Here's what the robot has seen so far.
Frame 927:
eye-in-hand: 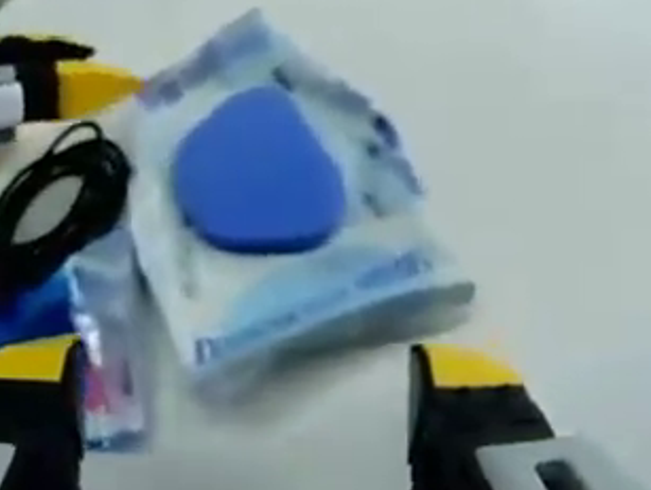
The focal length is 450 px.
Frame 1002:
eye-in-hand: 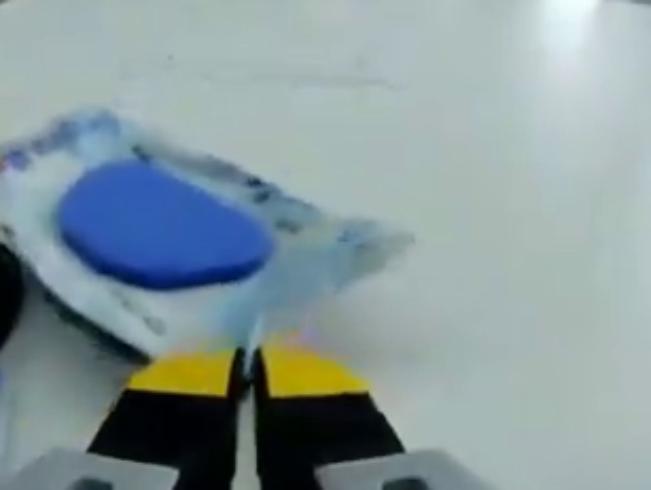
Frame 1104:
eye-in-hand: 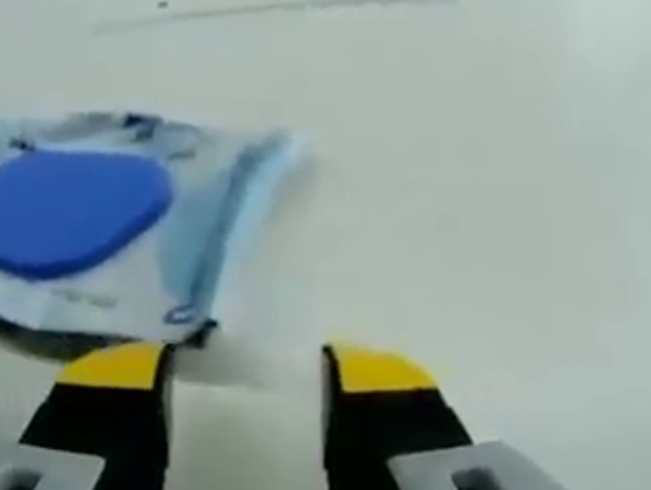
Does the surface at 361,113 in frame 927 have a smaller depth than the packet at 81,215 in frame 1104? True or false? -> false
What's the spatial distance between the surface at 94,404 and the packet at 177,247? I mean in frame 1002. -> 8.6 centimeters
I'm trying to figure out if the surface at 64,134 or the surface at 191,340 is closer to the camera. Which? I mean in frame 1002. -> the surface at 191,340
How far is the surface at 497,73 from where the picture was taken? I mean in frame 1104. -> 22.1 centimeters
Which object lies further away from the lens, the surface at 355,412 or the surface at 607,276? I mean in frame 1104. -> the surface at 607,276
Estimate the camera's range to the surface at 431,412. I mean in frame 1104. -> 8.4 centimeters
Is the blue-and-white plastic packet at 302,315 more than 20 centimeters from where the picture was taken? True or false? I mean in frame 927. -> false
